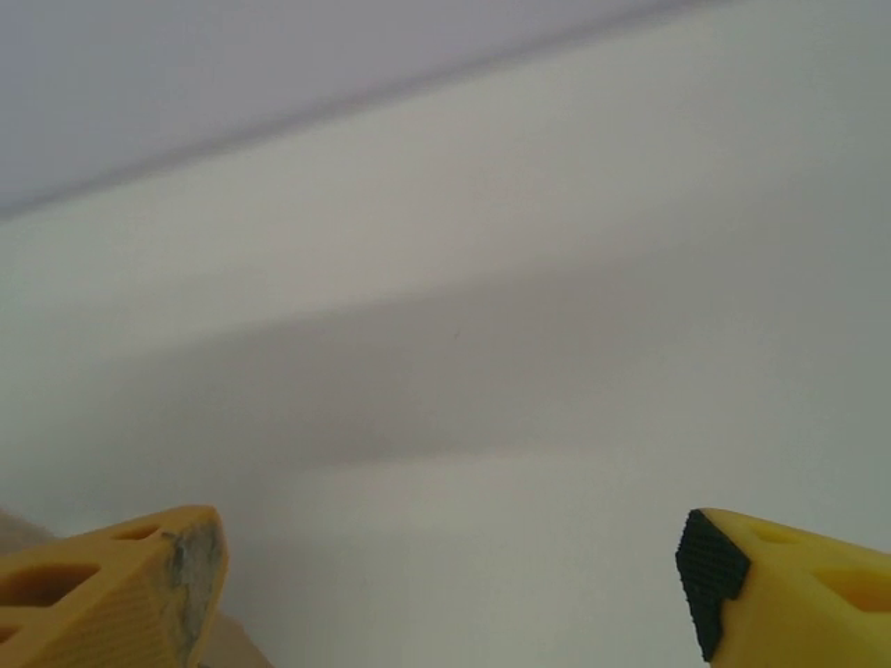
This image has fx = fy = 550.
1. Lateral offset, tool tip to the cardboard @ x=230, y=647?
Left by 130 mm.
2. How far past the fingertips, in the pointing direction, is the cardboard?
134 mm.
